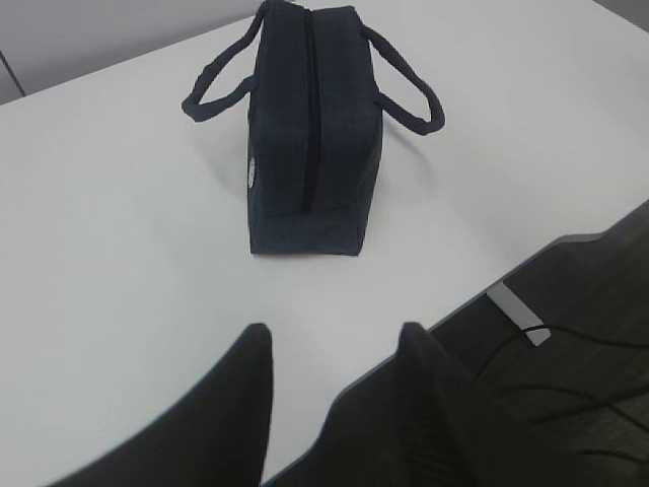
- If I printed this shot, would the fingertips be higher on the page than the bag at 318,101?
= no
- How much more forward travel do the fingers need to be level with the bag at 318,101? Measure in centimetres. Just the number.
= 32.2
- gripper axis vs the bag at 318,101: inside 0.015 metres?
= no
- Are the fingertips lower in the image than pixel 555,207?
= yes
